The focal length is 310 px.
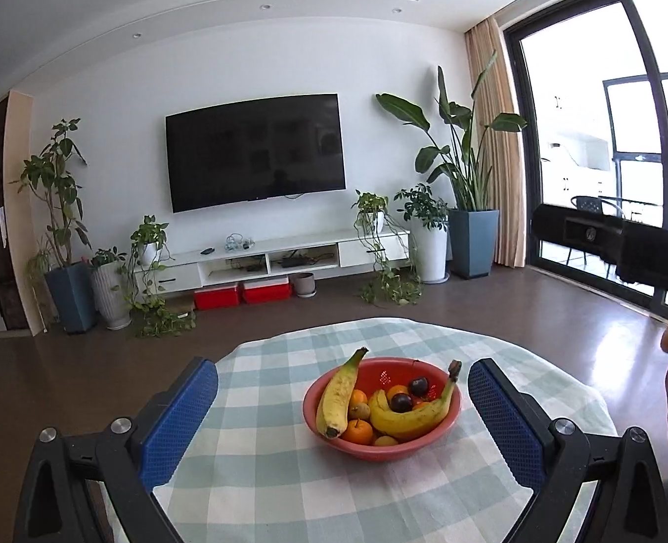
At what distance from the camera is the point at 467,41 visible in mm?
2149

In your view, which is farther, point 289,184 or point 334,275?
point 334,275

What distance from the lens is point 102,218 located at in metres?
1.898

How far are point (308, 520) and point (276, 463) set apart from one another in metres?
0.094

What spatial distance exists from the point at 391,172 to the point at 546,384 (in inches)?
85.58

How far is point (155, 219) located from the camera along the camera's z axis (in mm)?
1982

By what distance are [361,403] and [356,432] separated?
1.87 inches

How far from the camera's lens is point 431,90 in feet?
7.287

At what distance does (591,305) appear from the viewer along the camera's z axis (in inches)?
59.87

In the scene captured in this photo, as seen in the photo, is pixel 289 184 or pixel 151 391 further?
pixel 289 184

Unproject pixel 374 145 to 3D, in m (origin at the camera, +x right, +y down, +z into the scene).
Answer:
(0.314, -0.989, 2.246)

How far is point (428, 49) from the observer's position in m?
2.134

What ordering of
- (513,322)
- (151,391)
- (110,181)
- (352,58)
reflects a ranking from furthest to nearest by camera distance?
(352,58) → (110,181) → (513,322) → (151,391)

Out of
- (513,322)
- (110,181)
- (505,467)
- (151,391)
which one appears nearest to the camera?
(505,467)

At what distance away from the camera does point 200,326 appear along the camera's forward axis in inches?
72.38

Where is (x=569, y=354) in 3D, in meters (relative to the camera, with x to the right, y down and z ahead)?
(1.154, 0.409, 1.132)

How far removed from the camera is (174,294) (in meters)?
2.193

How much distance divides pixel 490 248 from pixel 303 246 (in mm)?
1472

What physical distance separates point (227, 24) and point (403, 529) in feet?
9.517

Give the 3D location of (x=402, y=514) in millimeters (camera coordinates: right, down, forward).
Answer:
(67, 245, 231)

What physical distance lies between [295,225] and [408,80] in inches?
61.44

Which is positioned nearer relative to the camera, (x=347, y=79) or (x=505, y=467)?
(x=505, y=467)

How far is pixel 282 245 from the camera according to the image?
209.8 cm
